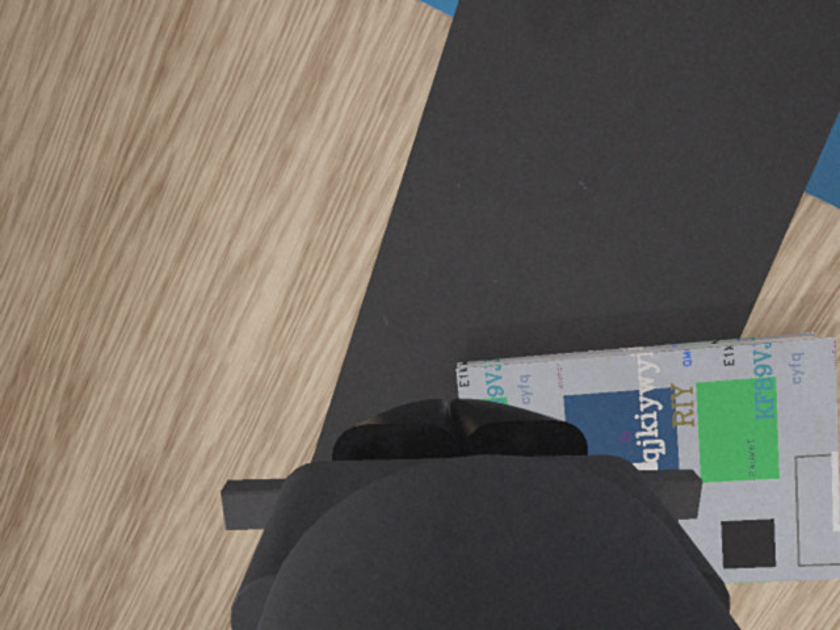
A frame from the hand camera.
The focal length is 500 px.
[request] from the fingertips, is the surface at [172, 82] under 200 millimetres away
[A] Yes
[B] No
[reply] B
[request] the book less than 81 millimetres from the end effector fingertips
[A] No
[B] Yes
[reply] A
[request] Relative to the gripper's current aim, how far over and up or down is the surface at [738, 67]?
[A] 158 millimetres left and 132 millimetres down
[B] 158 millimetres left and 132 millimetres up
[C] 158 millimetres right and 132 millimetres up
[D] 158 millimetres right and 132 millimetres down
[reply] C
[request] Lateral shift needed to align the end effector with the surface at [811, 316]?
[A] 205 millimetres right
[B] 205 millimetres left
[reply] A
